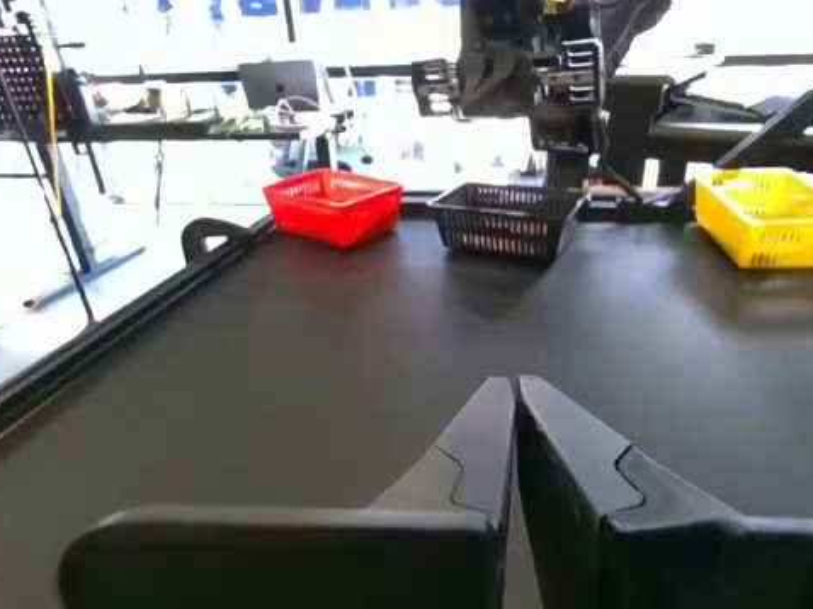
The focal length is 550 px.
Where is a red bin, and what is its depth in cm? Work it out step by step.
Pixel: (334, 208)
Edges: (266, 194), (397, 220)
Apparent size = √((397 - 266)² + (220 - 194)²) = 134 px
Real size ≈ 16.5 cm
Distance = focal length · real size / apparent size = 550 · 16.5 / 134 = 67.7 cm
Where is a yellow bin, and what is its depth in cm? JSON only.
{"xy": [781, 225], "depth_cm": 52.3}
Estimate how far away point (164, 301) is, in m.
0.52
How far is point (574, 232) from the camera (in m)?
0.64
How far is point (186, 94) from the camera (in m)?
2.39
